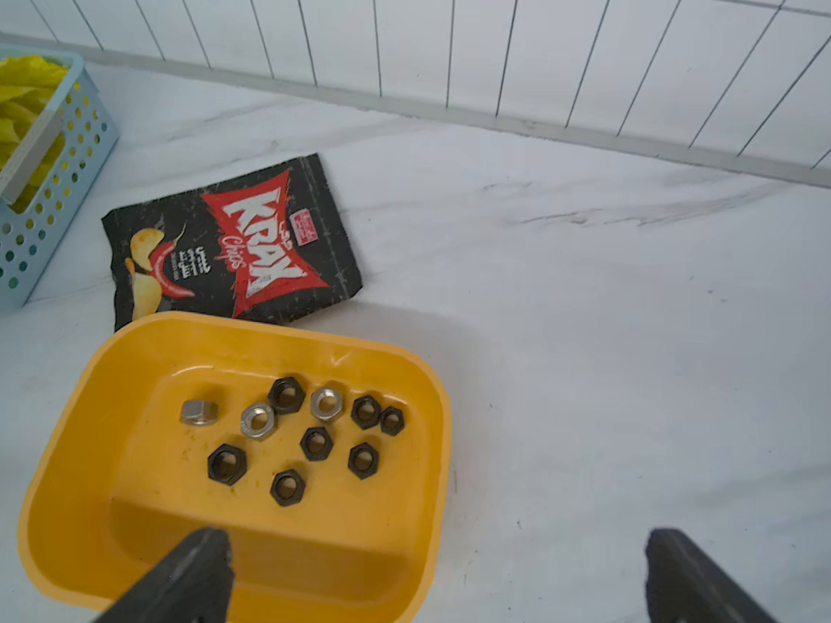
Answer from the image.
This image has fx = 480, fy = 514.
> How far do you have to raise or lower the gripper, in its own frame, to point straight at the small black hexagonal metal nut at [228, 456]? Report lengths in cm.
17.8 centimeters down
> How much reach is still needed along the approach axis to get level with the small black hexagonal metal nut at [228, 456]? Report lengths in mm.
~198 millimeters
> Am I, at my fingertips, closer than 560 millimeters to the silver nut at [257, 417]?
Yes
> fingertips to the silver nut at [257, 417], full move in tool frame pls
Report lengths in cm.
14.0 centimeters left, 16.4 centimeters down and 22.1 centimeters forward
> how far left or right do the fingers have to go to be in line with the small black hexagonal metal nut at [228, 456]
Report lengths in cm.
15.6 centimeters left
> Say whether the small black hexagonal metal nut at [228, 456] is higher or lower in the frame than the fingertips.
Higher
